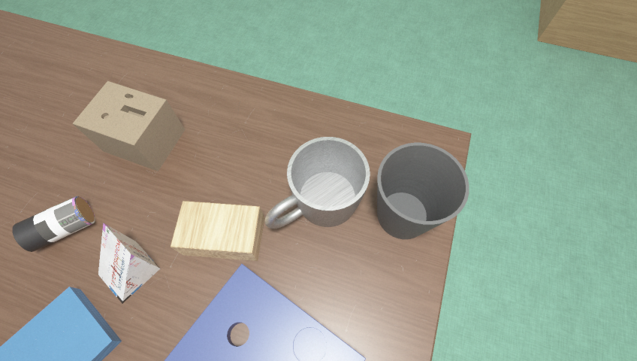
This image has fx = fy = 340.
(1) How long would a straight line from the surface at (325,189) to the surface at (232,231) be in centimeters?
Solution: 11.1 centimetres
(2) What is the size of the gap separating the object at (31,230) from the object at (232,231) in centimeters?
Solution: 10.0 centimetres
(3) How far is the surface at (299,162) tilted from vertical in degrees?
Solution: 4°
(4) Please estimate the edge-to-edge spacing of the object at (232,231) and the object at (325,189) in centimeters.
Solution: 0.9 centimetres
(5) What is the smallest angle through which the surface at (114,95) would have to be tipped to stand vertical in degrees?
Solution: 90°
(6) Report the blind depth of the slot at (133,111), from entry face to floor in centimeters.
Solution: 1.1 centimetres
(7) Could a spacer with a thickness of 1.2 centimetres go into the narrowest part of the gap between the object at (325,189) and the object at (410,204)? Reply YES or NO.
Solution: NO
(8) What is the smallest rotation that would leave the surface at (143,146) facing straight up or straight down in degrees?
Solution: 90°
